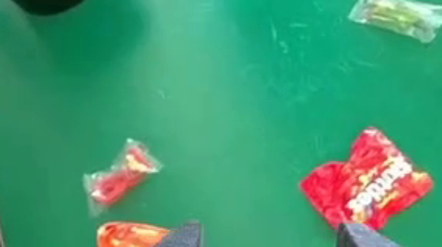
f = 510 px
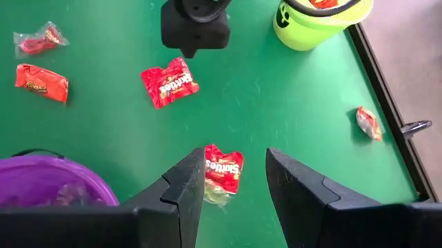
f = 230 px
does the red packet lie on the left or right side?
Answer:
left
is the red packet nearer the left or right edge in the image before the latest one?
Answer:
left
